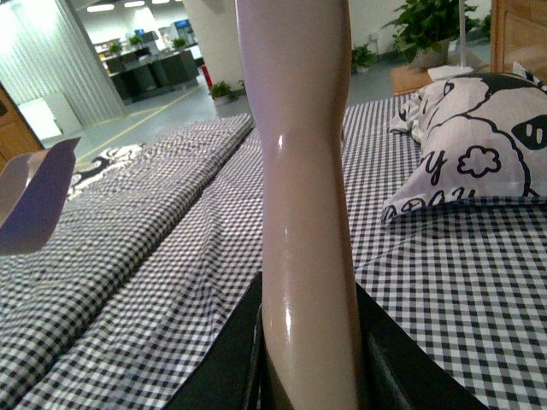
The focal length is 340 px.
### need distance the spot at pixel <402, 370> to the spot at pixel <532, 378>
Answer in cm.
48.2

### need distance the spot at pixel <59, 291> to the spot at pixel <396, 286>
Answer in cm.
70.6

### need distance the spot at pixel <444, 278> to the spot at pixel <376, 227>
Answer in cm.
18.9

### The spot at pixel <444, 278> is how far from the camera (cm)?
57.0

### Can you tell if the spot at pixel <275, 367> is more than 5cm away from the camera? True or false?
True

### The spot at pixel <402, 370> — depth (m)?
0.063

